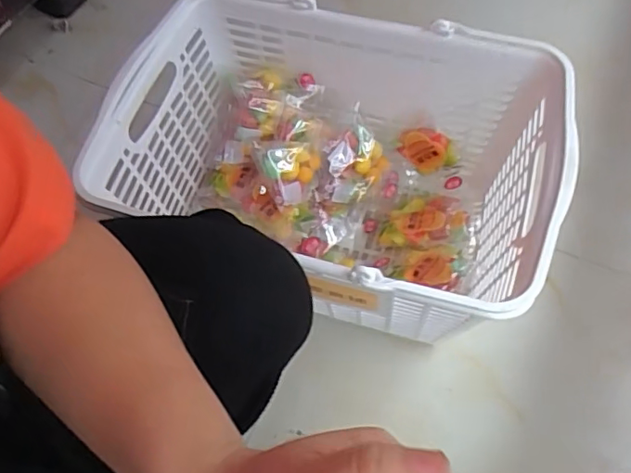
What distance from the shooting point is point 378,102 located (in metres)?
0.670

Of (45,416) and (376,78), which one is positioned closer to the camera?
(45,416)

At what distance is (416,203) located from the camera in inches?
27.27

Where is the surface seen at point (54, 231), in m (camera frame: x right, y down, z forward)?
(-0.128, -0.003, 0.269)

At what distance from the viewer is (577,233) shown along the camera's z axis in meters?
0.828

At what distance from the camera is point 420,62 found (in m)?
0.607

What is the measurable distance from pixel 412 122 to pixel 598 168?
377 millimetres

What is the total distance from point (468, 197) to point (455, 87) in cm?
15.8

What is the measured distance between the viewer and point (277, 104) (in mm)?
672

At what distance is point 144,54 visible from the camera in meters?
0.556

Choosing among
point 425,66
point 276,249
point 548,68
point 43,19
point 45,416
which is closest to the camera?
point 45,416

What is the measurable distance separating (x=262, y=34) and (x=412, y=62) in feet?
0.597

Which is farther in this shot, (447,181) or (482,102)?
(447,181)

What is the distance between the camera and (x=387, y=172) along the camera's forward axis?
692mm

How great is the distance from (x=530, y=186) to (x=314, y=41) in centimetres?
29.4

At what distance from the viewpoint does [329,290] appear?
534mm

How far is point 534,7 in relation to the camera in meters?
1.108

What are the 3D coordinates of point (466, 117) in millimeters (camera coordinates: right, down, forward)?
(178, -141, 640)

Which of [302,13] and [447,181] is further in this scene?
[447,181]

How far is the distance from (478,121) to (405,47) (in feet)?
0.409

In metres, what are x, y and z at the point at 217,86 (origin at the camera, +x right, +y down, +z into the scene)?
(-0.124, -0.190, 0.694)

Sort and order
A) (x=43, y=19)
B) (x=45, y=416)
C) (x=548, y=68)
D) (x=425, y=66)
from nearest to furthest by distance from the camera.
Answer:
(x=45, y=416)
(x=548, y=68)
(x=425, y=66)
(x=43, y=19)

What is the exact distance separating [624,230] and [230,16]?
25.22 inches
